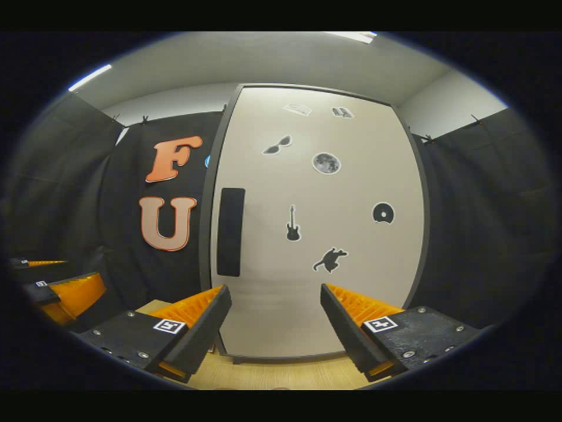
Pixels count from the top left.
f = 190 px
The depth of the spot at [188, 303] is 9.7 cm.
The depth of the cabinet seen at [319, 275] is 23.3 cm.
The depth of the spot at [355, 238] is 24.2 cm.
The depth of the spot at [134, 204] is 49.5 cm.
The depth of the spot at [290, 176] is 24.4 cm.
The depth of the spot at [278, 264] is 23.0 cm.
